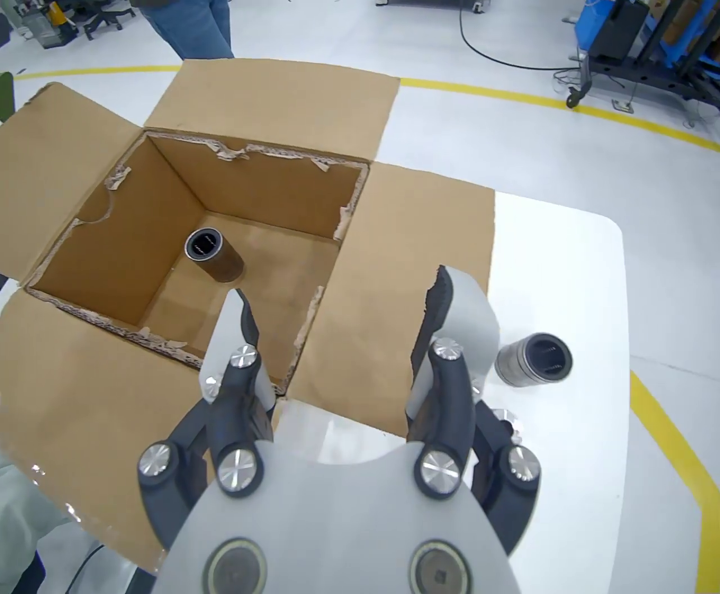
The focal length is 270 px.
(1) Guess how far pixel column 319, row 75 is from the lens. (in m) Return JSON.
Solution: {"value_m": 0.300}
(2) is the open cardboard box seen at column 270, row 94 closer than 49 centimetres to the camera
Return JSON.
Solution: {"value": true}
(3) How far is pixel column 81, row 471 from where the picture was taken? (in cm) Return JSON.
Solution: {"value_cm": 16.7}
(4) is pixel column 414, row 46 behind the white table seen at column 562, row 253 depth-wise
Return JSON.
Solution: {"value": true}
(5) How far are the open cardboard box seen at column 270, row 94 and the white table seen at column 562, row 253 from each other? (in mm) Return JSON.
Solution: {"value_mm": 451}
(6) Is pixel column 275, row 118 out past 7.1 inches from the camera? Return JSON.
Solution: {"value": true}
